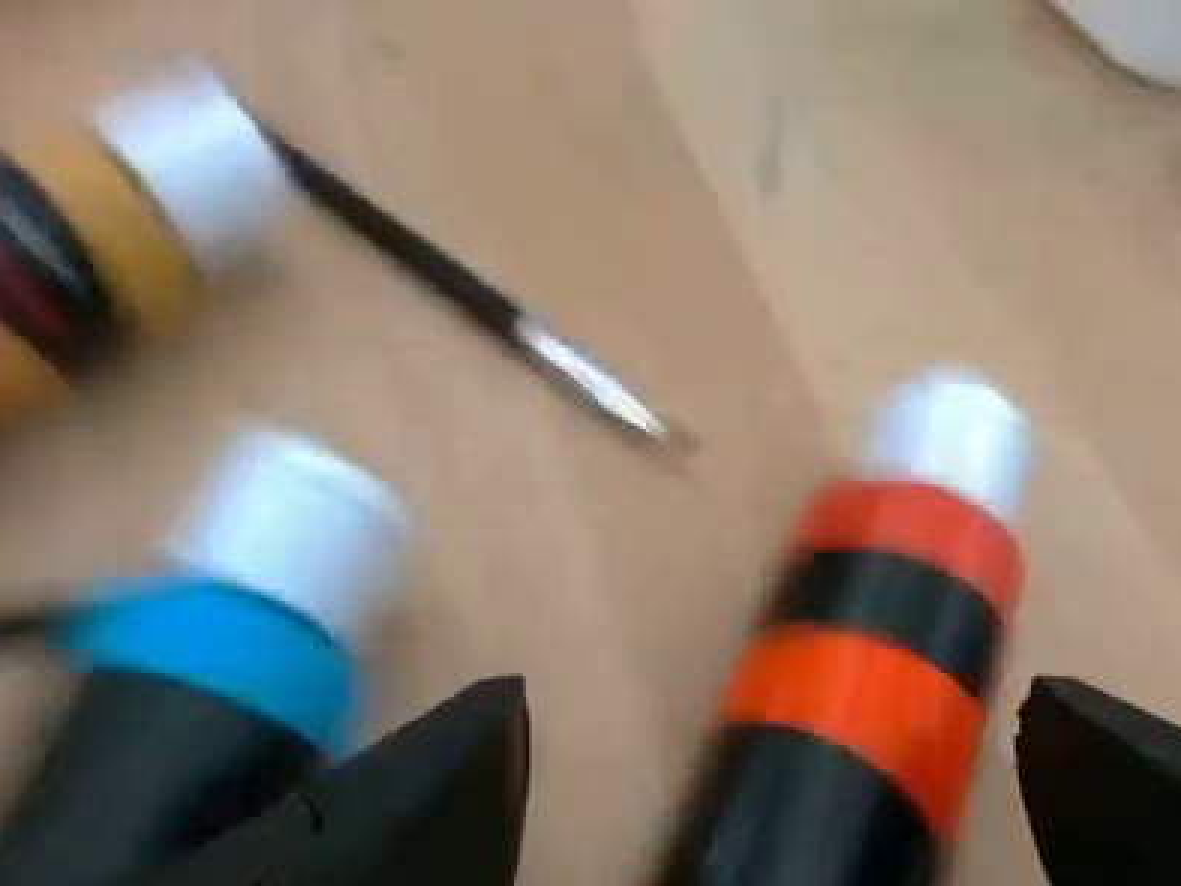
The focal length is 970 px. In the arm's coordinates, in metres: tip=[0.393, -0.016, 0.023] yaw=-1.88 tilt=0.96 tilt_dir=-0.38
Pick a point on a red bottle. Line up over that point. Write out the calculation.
Red bottle: at (836, 749)
Spot straight below the gripper: (756, 728)
Offset right in the picture ≈ 0.008 m
Offset up in the picture ≈ -0.004 m
Picture right, in the arm's axes = (cos(yaw), sin(yaw)) = (cos(-1.88), sin(-1.88)) = (-0.304, -0.953)
Picture up, in the arm's axes = (-sin(yaw), cos(yaw)) = (0.953, -0.304)
Move = offset right × picture right + offset up × picture up = 0.008 × (-0.304, -0.953) + (-0.004) × (0.953, -0.304) = (-0.006, -0.006) m
Target = tip + move = (0.393, -0.016) + (-0.006, -0.006) = (0.387, -0.022) m
Distance to move = √((-0.006)² + (-0.006)²) = 0.008 m
Lined up before the move (within 0.02 m)? 0.008 < 0.02, so yes
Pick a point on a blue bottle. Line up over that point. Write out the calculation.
Blue bottle: at (223, 650)
Spot straight below the gripper: (756, 728)
Offset right in the picture ≈ -0.060 m
Offset up in the picture ≈ 0.003 m
Picture right, in the arm's axes = (cos(yaw), sin(yaw)) = (cos(-1.88), sin(-1.88)) = (-0.304, -0.953)
Picture up, in the arm's axes = (-sin(yaw), cos(yaw)) = (0.953, -0.304)
Move = offset right × picture right + offset up × picture up = -0.060 × (-0.304, -0.953) + 0.003 × (0.953, -0.304) = (0.021, 0.056) m
Target = tip + move = (0.393, -0.016) + (0.021, 0.056) = (0.414, 0.040) m
Distance to move = √(0.021² + 0.056²) = 0.060 m
Lined up before the move (within 0.02 m)? 0.060 ≥ 0.02, so no
